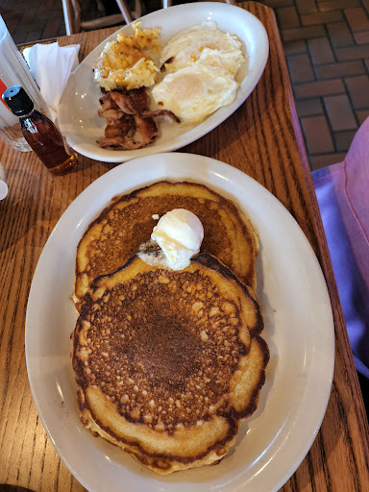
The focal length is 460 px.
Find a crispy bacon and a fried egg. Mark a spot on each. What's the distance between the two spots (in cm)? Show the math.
Crispy bacon: pixel (129, 119), depth ≈ 54.1 cm
Fried egg: pixel (199, 72), depth ≈ 54.8 cm
Offset in the image plane ≈ 10.1 cm
Depth offset = 54.8 − 54.1 = 0.7 cm
Straight-line distance = √(offset in the image plane² + depth offset²) = √(10.1² + 0.7²) = 10.1 cm
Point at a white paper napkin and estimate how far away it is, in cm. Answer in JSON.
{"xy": [52, 69], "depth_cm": 57.3}
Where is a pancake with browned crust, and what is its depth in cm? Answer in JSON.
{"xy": [169, 361], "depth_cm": 40.7}
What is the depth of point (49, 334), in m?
0.444
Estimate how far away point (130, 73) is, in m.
0.549
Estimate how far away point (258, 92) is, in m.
0.539
